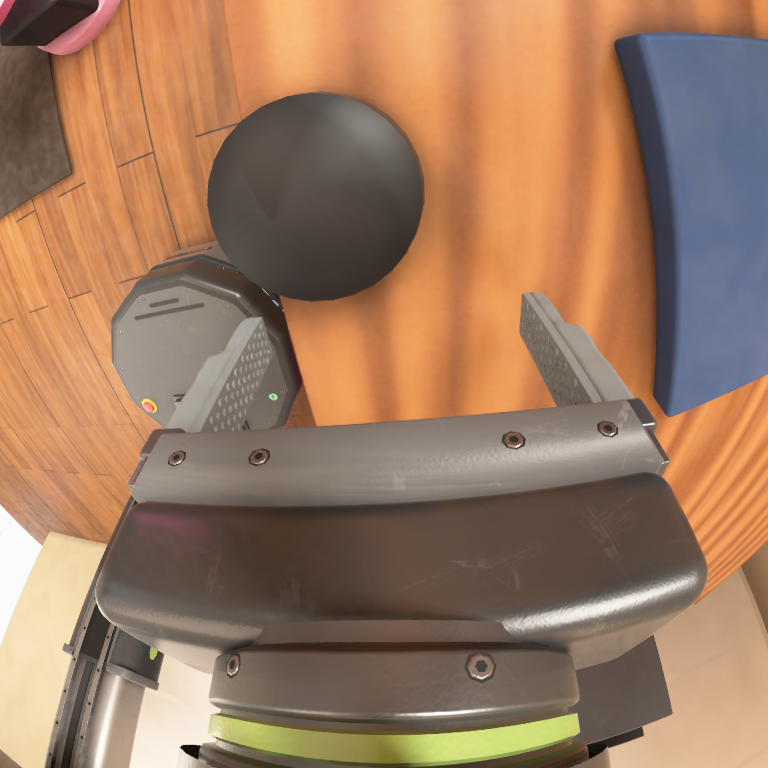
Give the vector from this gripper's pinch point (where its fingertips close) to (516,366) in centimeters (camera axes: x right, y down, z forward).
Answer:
(7.2, 1.6, 4.9)

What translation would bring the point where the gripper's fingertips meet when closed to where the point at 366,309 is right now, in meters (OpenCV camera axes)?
(-0.012, -0.011, 0.030)

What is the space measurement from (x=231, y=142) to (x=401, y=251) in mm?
79

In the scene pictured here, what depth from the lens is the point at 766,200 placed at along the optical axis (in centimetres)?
11.2

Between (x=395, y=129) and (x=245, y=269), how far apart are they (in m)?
0.08

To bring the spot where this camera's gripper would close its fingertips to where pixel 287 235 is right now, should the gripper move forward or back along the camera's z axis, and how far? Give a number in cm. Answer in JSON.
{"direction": "back", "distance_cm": 2.7}

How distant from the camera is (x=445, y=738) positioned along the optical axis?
28mm

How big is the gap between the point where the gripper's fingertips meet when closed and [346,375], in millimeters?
64

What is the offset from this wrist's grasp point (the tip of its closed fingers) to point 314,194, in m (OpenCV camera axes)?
(-0.028, -0.042, -0.036)

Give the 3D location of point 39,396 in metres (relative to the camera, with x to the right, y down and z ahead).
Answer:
(-1.551, 0.056, 1.251)

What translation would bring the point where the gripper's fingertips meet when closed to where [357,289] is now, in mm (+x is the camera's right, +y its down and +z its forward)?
(-14, -13, -6)

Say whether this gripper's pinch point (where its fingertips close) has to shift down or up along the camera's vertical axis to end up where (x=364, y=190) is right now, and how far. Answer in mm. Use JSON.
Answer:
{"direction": "up", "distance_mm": 42}

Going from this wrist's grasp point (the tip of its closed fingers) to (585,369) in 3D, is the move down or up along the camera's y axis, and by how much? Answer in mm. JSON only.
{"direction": "down", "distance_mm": 22}

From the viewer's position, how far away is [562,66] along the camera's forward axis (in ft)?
0.37

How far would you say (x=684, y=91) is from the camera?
92 mm

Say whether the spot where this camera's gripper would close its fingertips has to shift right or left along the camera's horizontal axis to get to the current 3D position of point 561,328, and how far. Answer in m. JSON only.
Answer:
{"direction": "right", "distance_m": 0.058}

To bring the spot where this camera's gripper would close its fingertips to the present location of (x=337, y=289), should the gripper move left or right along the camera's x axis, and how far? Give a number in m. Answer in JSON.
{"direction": "left", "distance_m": 0.023}

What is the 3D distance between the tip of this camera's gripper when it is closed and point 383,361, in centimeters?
5.1

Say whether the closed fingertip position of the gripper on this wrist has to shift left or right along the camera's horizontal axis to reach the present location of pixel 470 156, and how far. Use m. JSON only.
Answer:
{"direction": "right", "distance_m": 0.034}

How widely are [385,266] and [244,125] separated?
79 mm
